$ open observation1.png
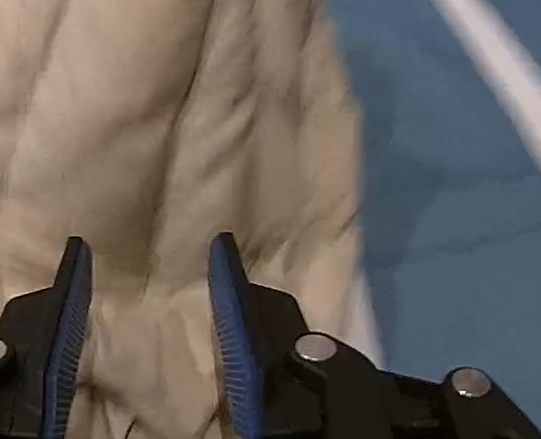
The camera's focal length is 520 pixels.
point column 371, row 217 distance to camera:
0.200 m.
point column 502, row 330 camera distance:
0.168 m.
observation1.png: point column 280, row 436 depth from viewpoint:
0.071 m.
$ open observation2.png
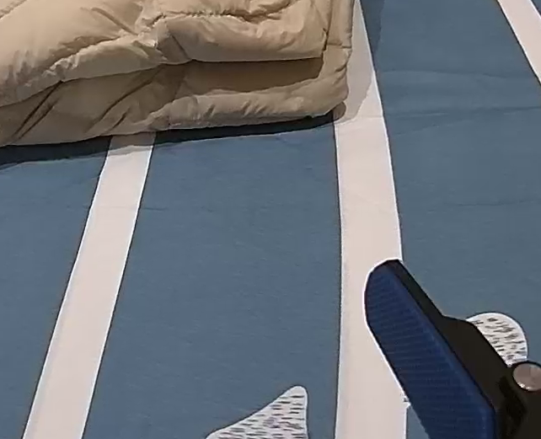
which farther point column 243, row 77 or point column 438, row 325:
Point column 243, row 77.
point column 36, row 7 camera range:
0.227 m.
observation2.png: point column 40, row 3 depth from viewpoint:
0.227 m.
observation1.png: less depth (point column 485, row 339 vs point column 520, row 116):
Point column 485, row 339.
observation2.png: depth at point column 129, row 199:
0.251 m.
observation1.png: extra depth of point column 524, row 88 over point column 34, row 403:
0.171 m.
